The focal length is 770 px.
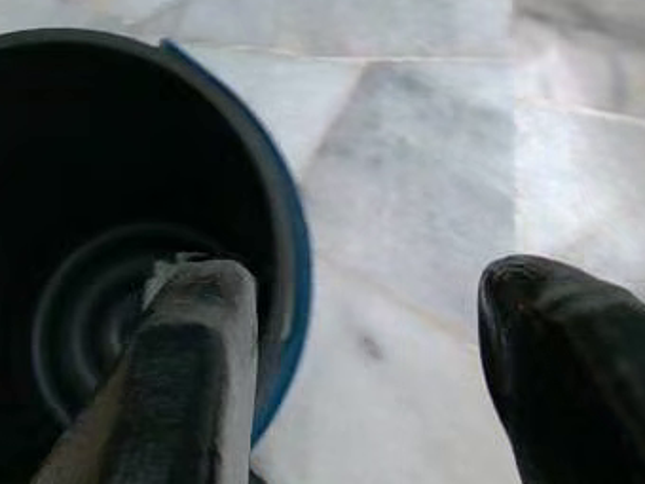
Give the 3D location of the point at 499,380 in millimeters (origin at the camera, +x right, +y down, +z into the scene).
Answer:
(22, 17, 96)

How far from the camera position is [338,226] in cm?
72.8

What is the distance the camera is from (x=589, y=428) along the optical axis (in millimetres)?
69

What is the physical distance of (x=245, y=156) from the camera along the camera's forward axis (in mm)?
446

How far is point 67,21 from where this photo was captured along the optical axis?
31.37 inches

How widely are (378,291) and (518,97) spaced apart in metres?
0.24

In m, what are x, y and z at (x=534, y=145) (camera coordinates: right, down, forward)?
(0.201, -0.092, 0.746)

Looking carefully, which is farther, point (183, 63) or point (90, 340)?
point (90, 340)

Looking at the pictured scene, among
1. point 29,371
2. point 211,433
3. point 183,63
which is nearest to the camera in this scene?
point 211,433

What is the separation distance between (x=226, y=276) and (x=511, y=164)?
2.240 feet

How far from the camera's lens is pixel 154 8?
794 millimetres

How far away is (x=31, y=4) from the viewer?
803 mm

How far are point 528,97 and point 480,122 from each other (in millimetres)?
53

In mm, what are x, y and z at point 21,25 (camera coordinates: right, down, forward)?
(-321, -230, 798)

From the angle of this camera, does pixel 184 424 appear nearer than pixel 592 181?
Yes

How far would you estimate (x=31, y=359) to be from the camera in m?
0.67

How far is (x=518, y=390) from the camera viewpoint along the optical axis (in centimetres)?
8.8

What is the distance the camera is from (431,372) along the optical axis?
2.283 feet

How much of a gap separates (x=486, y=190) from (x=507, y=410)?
2.158 feet

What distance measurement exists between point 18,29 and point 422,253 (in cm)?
48.5

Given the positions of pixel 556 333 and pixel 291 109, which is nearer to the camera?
pixel 556 333

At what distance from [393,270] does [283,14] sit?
0.946 feet

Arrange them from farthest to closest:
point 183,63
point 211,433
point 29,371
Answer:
1. point 29,371
2. point 183,63
3. point 211,433
